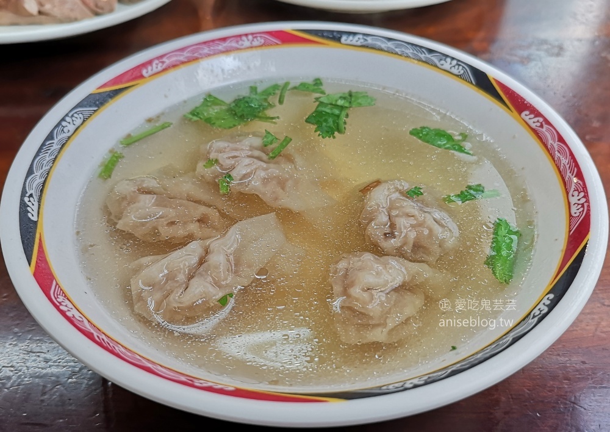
Between the meat filling wonton located at <204, 271> and the cilantro leaf located at <235, 108>, what's the distance?

8.4 centimetres.

In this image, which is closer: the wonton soup or the cilantro leaf located at <235, 108>?

The wonton soup.

Which of pixel <457, 313> and pixel <377, 42> is at the greater distance from the camera?

Pixel <377, 42>.

Out of pixel <193, 14> and the meat filling wonton located at <204, 271>, which is closer in?

The meat filling wonton located at <204, 271>.

Estimate depth: pixel <169, 61>.

25.8 centimetres.

